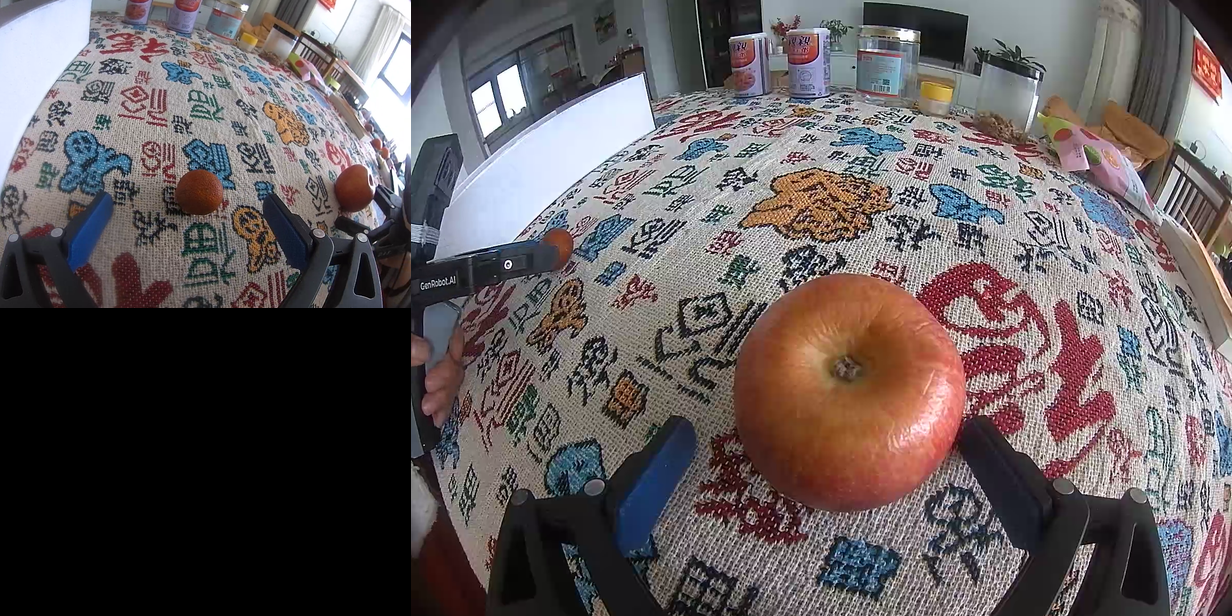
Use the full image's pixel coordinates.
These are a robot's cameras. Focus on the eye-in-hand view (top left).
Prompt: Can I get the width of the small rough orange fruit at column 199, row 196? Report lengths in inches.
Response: About 1.3 in

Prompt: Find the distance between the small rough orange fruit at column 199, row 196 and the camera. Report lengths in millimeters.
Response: About 109 mm

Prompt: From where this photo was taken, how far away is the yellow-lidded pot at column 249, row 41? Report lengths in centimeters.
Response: About 42.1 cm

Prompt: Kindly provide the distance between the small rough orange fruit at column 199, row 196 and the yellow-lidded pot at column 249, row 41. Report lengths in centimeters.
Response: About 47.2 cm

